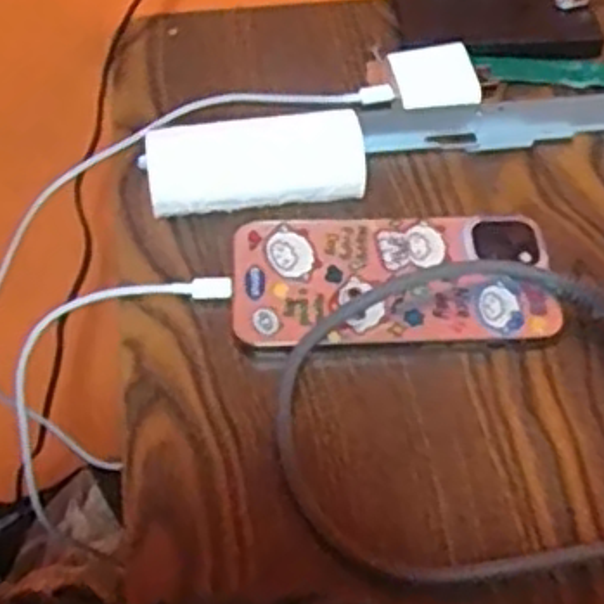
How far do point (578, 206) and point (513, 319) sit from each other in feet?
0.285

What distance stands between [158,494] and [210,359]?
0.227ft

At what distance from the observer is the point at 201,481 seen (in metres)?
0.395

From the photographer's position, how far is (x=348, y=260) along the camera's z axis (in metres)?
0.460

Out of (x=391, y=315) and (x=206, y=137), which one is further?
(x=206, y=137)

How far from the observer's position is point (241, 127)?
49.4 cm

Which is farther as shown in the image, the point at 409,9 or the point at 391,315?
the point at 409,9

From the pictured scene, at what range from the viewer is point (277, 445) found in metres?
0.407

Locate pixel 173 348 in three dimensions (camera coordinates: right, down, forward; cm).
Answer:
(-5.6, 2.0, 44.1)

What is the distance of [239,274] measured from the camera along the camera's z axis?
456 millimetres

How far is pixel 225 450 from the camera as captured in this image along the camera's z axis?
406 mm

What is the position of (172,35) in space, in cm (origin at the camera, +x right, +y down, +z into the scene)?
(-7.7, -15.7, 57.6)

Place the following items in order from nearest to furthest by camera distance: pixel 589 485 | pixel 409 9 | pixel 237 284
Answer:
pixel 589 485, pixel 237 284, pixel 409 9

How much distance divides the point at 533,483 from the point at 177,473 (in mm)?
141

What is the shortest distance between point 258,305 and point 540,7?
268mm

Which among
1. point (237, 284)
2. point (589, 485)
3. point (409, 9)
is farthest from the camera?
point (409, 9)

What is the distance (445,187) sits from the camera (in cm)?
50.4

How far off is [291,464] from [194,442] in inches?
1.61

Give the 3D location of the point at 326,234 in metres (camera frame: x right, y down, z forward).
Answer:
(0.011, -0.032, 0.469)

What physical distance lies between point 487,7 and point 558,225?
167 mm

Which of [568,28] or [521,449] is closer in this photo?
[521,449]

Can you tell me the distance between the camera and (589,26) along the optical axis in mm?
563

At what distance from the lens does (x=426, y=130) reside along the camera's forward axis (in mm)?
515
